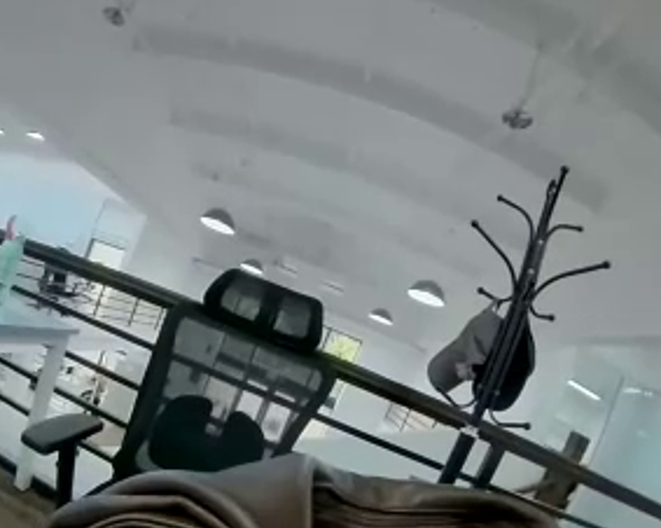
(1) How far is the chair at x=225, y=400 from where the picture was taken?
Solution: Its depth is about 0.9 metres.
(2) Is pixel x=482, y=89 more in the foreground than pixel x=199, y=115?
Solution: yes
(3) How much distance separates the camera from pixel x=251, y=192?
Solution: Roughly 5.4 metres.
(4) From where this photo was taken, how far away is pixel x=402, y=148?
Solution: I'd say 4.0 metres.
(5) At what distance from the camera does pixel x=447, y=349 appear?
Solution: I'd estimate 1.0 metres.
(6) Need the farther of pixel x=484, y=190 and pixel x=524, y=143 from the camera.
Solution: Pixel x=484, y=190 is further away.
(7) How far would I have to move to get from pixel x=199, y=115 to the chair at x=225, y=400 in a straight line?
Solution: Somewhere around 4.3 metres.
